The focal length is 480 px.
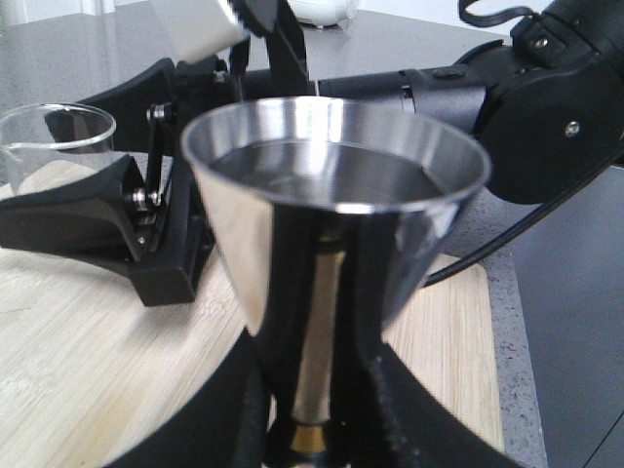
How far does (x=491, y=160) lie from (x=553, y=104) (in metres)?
0.030

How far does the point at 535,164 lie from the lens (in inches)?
7.93

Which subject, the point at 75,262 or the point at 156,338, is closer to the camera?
the point at 156,338

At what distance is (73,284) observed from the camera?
220mm

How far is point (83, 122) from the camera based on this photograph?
0.761 feet

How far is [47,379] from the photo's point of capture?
0.176 metres

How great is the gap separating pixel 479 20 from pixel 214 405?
0.270 m

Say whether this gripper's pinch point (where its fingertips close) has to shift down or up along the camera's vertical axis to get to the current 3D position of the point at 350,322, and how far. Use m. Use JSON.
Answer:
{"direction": "up", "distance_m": 0.017}

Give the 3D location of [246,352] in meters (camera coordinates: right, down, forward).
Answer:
(-0.012, 0.025, 0.086)

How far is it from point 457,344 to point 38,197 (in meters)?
0.187

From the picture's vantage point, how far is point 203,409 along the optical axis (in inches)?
2.74

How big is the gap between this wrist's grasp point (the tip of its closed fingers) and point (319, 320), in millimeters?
51

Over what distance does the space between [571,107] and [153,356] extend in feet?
0.623

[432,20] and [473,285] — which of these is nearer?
[473,285]

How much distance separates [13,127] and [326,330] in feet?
0.668

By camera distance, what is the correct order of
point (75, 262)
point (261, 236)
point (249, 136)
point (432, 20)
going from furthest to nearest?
1. point (432, 20)
2. point (75, 262)
3. point (249, 136)
4. point (261, 236)

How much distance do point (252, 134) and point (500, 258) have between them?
256 mm

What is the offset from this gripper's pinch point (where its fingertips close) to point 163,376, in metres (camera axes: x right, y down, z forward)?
(-0.056, 0.029, 0.067)

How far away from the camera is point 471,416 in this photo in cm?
18.5

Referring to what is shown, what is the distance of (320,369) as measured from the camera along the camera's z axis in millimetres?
76

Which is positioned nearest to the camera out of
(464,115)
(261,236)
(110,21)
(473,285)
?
(261,236)

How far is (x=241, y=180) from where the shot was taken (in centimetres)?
9.2

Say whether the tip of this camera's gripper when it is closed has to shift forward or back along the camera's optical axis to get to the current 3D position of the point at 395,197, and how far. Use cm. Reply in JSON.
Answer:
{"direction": "back", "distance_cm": 2.1}

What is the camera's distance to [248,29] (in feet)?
0.552

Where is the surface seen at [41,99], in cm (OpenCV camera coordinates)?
(-24.8, -10.5, 44.5)

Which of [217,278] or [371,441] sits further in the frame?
[217,278]

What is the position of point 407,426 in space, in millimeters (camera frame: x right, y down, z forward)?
(14, 31, 71)
